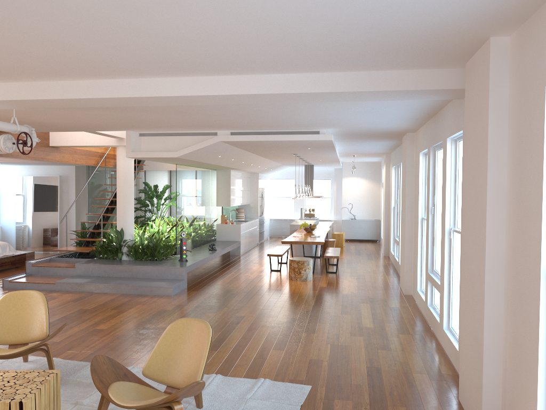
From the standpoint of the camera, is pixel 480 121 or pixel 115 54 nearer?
pixel 480 121

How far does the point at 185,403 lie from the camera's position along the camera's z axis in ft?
12.6

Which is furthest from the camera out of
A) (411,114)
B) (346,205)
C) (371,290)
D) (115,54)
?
(346,205)

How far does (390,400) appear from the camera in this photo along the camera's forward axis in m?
3.95

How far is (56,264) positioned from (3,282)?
36.7 inches

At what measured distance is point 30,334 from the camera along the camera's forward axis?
4485 mm

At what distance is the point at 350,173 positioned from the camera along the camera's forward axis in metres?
16.6

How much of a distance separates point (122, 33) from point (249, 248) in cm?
1094

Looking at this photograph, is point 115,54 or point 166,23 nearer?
point 166,23

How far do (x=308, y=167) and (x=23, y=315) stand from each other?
10.9m

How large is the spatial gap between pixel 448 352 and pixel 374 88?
2.90 m

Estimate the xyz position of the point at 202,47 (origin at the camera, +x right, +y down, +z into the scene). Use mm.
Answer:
(-519, -1163, 3501)

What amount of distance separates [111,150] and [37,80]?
7305 millimetres

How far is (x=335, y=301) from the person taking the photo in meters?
7.45

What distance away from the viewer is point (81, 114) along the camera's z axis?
614 cm

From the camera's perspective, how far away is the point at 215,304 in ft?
23.7

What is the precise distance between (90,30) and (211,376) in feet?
10.1

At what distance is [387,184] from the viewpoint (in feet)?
41.2

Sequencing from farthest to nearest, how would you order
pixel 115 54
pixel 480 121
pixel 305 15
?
pixel 115 54
pixel 480 121
pixel 305 15

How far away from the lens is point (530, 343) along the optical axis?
9.09ft

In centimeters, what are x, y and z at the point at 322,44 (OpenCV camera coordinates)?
(35, -115, 339)

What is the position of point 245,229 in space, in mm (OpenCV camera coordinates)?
(-775, 671, 13085)
